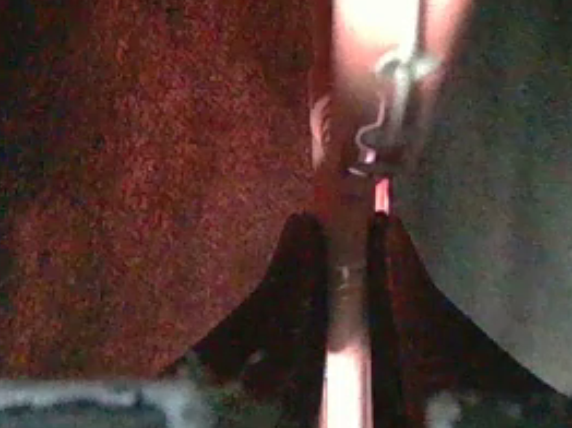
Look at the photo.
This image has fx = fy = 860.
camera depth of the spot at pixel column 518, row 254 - 0.199 m.
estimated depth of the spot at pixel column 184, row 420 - 0.035 m.
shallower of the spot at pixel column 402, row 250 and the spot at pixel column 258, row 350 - The spot at pixel column 258, row 350.
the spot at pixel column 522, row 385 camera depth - 0.078 m.
